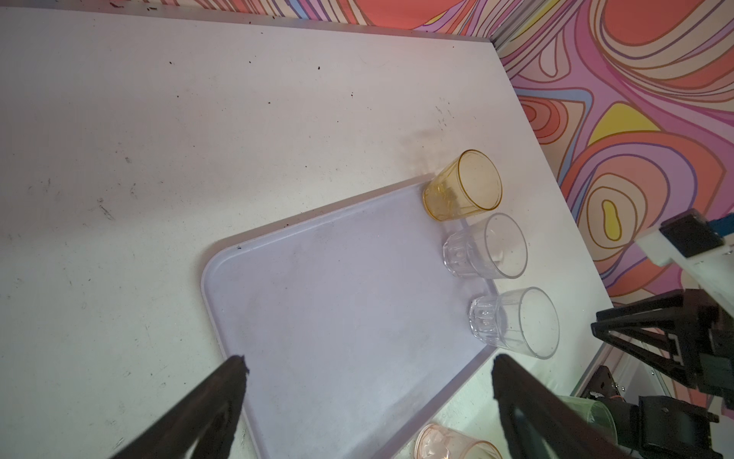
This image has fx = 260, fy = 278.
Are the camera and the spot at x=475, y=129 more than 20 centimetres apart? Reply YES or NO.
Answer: YES
